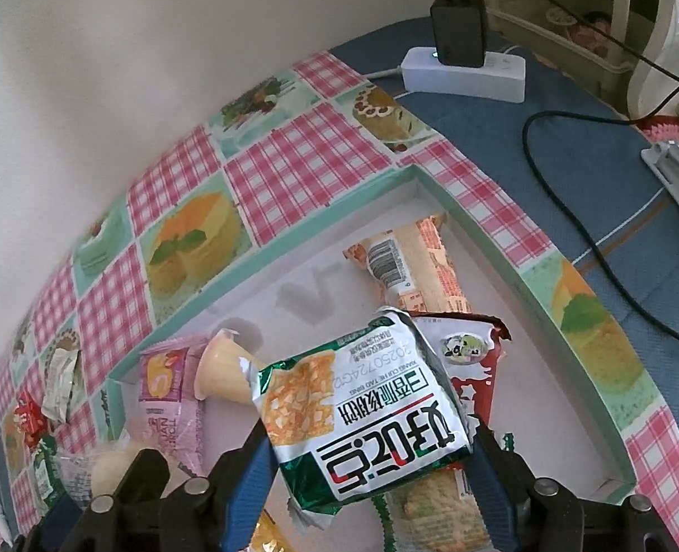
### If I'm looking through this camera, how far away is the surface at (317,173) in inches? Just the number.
11

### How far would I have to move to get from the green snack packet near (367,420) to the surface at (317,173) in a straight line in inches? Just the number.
9

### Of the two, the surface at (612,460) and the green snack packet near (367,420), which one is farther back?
surface at (612,460)

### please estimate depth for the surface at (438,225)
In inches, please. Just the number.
8

